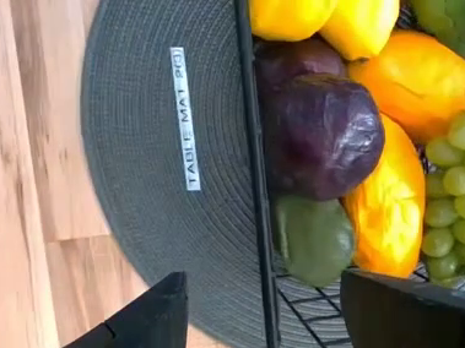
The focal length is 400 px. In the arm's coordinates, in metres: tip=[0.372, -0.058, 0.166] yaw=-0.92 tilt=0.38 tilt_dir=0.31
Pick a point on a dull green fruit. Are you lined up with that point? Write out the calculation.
Dull green fruit: at (313, 237)
Where the gripper would land: (212, 244)
Gap right in the picture ≈ 0.057 m
Gap up in the picture ≈ 0.008 m
Picture right, in the arm's axes = (cos(yaw), sin(yaw)) = (cos(-0.92), sin(-0.92)) = (0.606, -0.796)
Picture up, in the arm's axes = (-sin(yaw), cos(yaw)) = (0.796, 0.606)
Move = gap right × picture right + gap up × picture up = 0.057 × (0.606, -0.796) + 0.008 × (0.796, 0.606) = (0.041, -0.041) m
New position = tip + move = (0.372, -0.058) + (0.041, -0.041) = (0.413, -0.099) m
Length of the move = √(0.041² + (-0.041)²) = 0.058 m
Lined up (within 0.02 m)? 0.058 ≥ 0.02, so no
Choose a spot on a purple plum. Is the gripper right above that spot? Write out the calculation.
Purple plum: at (328, 132)
Where the gripper would land: (212, 244)
Gap right in the picture ≈ 0.047 m
Gap up in the picture ≈ 0.060 m
Picture right, in the arm's axes = (cos(yaw), sin(yaw)) = (cos(-0.92), sin(-0.92)) = (0.606, -0.796)
Picture up, in the arm's axes = (-sin(yaw), cos(yaw)) = (0.796, 0.606)
Move = gap right × picture right + gap up × picture up = 0.047 × (0.606, -0.796) + 0.060 × (0.796, 0.606) = (0.076, -0.001) m
New position = tip + move = (0.372, -0.058) + (0.076, -0.001) = (0.448, -0.059) m
Length of the move = √(0.076² + (-0.001)²) = 0.076 m
Lined up (within 0.02 m)? 0.076 ≥ 0.02, so no
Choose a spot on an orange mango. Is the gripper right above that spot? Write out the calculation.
Orange mango: at (423, 82)
Where the gripper would land: (212, 244)
Gap right in the picture ≈ 0.125 m
Gap up in the picture ≈ 0.102 m
Picture right, in the arm's axes = (cos(yaw), sin(yaw)) = (cos(-0.92), sin(-0.92)) = (0.606, -0.796)
Picture up, in the arm's axes = (-sin(yaw), cos(yaw)) = (0.796, 0.606)
Move = gap right × picture right + gap up × picture up = 0.125 × (0.606, -0.796) + 0.102 × (0.796, 0.606) = (0.157, -0.038) m
New position = tip + move = (0.372, -0.058) + (0.157, -0.038) = (0.529, -0.096) m
Length of the move = √(0.157² + (-0.038)²) = 0.162 m
Lined up (within 0.02 m)? 0.162 ≥ 0.02, so no
